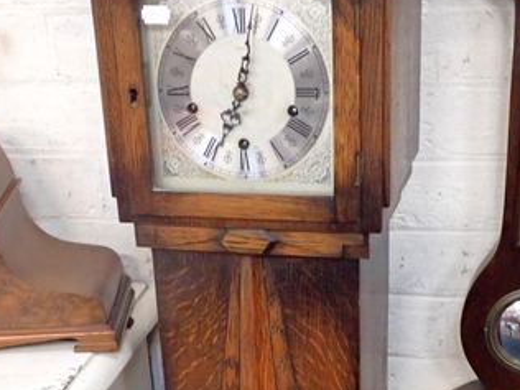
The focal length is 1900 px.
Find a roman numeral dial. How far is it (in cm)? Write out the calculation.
Pixel: (242, 92)
Opposite edges: (214, 0), (269, 181)
Size in pixels = sqrt((269 - 214)^2 + (181 - 0)^2) = 189 px
Actual size ≈ 18.0 cm
Depth = focal length * actual size / size in pixels = 1900 * 18.0 / 189 = 181.0 cm
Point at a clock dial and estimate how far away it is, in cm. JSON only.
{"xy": [239, 63], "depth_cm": 179.8}
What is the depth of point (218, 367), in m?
1.967
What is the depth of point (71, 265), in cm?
210.6
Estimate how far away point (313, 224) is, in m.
1.828
